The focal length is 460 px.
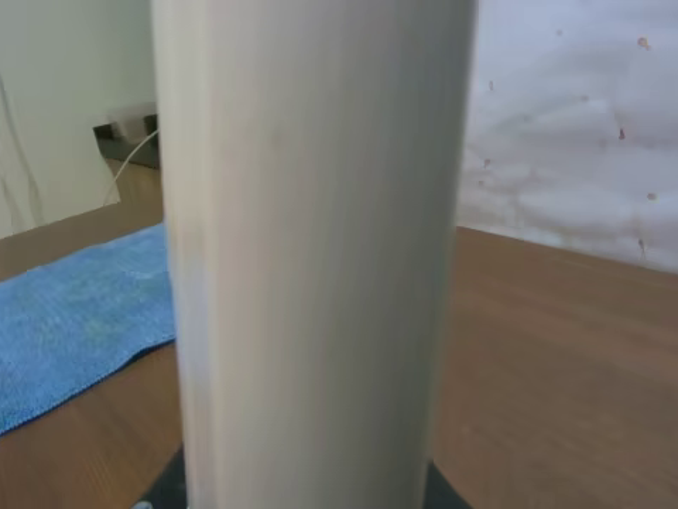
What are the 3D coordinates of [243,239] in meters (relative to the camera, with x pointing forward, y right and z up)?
(0.050, -0.010, 0.002)

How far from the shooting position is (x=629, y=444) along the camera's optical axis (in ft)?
0.86

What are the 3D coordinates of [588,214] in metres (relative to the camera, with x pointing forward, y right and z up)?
(0.450, 0.228, 0.037)

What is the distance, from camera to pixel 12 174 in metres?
1.34

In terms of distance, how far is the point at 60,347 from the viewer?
0.39m

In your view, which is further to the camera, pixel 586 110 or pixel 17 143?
pixel 17 143

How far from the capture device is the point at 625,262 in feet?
1.45

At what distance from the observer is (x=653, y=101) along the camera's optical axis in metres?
0.39

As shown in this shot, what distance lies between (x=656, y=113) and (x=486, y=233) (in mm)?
181

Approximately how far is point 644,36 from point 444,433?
0.34 meters

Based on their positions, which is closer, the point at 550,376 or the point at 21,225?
the point at 550,376

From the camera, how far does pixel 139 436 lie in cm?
29.1

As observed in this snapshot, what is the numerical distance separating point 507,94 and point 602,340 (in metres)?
0.25

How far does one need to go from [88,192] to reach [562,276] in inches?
61.33

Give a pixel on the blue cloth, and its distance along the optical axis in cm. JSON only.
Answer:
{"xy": [58, 340], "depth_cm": 39.8}

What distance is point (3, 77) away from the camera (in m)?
1.27

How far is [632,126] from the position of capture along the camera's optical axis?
15.89 inches

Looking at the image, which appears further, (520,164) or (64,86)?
(64,86)
